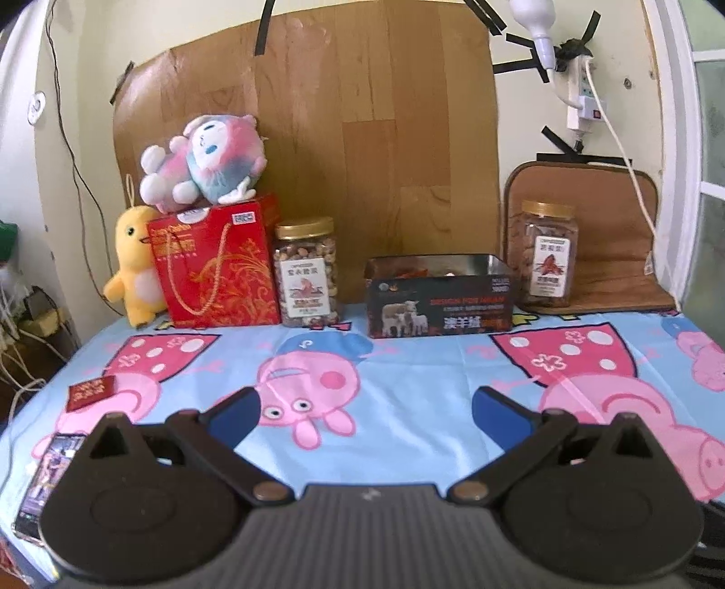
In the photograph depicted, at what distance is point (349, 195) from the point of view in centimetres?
54.7

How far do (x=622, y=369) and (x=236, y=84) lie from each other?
2.382 ft

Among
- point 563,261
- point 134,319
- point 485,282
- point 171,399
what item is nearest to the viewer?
point 171,399

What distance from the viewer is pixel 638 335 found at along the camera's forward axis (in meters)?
0.376

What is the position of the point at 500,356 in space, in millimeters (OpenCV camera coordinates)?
(154, 53, 380)

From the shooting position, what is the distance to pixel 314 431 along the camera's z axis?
0.972ft

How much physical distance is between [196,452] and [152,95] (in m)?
0.705

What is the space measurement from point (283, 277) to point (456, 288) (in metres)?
0.236

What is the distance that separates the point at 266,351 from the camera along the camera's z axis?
1.410 ft

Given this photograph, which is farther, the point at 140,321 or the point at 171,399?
the point at 140,321

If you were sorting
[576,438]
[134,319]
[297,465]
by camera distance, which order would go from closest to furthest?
[576,438], [297,465], [134,319]

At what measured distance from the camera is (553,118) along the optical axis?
0.456 meters

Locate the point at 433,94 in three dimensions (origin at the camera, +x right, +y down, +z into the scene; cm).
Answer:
(10.2, -35.1, 45.7)

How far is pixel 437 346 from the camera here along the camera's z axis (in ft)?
1.363

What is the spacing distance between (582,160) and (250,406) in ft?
2.085

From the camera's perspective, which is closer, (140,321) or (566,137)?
(566,137)

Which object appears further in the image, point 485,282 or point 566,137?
point 566,137

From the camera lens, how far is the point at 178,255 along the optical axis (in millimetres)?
455

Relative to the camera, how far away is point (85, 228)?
551 millimetres

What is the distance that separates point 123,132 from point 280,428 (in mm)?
657

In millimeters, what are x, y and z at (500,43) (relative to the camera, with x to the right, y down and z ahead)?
(221, -458, 408)

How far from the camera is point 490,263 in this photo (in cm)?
51.2

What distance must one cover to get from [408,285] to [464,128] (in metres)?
0.297
